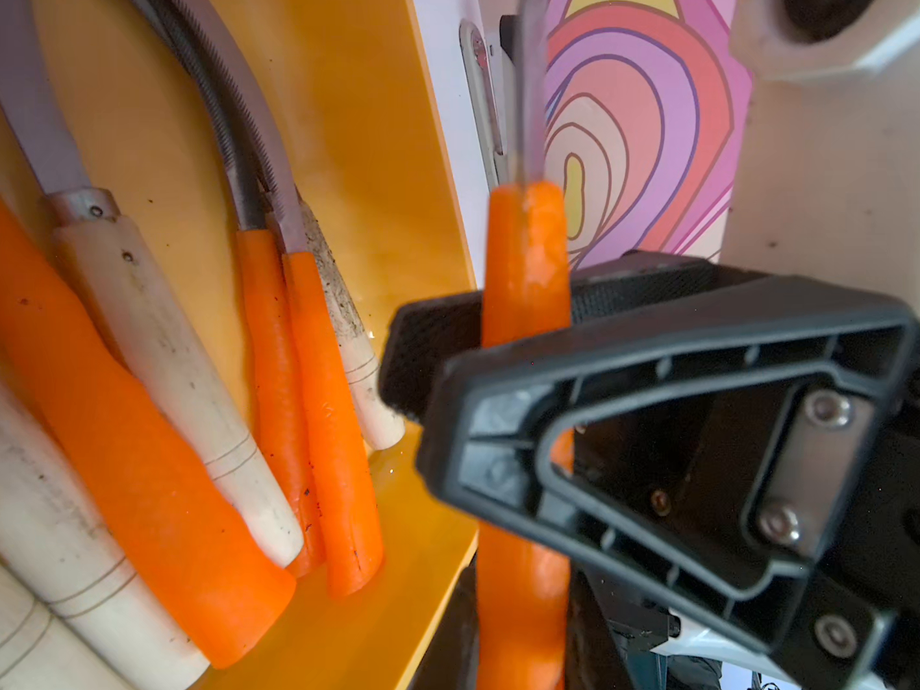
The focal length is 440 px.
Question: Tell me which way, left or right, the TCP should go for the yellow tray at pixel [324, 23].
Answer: left

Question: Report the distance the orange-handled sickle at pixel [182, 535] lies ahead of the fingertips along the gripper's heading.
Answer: around 3.5 cm

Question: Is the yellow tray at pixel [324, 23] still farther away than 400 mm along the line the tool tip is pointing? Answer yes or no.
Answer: no

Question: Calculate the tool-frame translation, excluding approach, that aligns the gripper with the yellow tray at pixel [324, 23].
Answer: left 8.9 cm, up 12.3 cm

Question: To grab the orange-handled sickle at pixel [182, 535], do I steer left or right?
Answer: left

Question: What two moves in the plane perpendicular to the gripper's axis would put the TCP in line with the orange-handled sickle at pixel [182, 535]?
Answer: left 10.4 cm, down 2.3 cm

